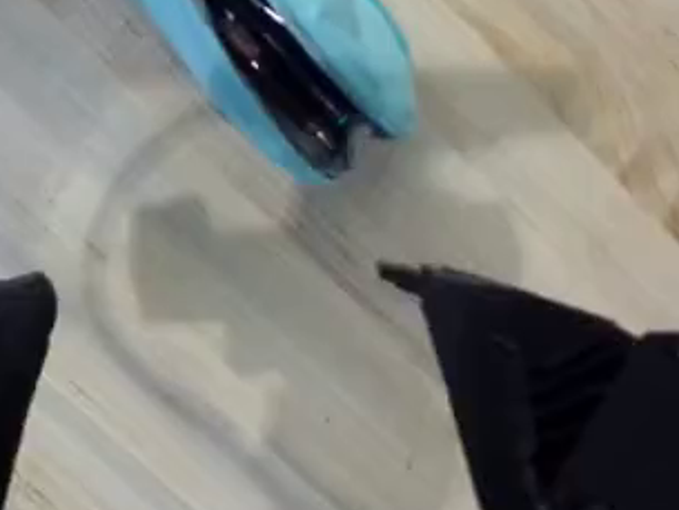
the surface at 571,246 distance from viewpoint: 43.7 cm
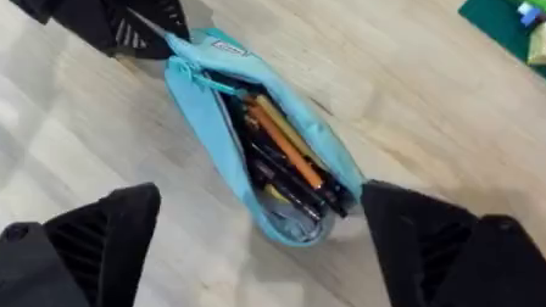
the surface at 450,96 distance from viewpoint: 42.5 cm
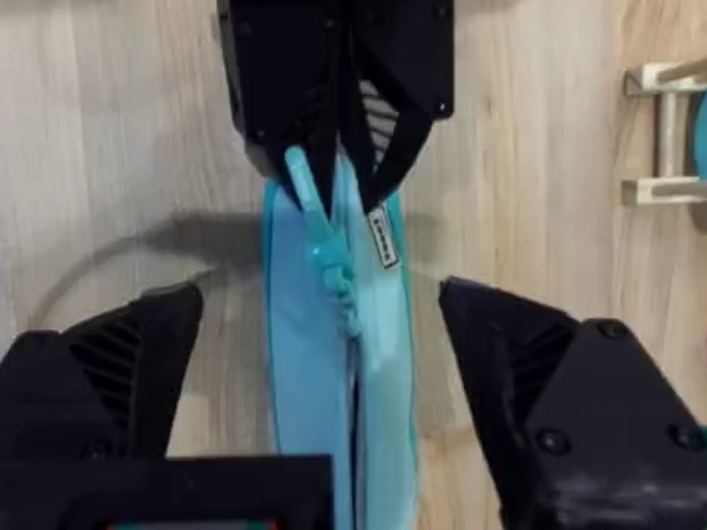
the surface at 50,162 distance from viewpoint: 28.6 cm
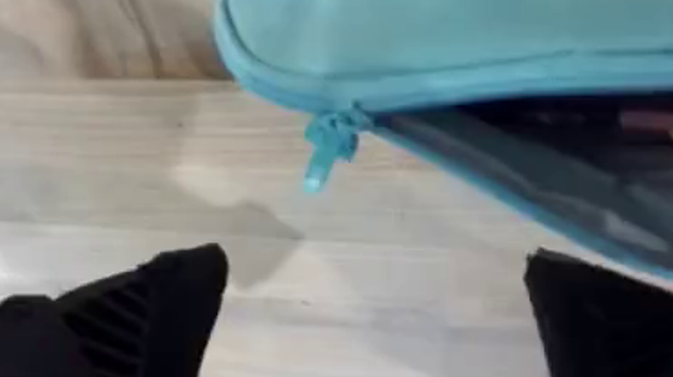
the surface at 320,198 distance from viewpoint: 33.8 cm
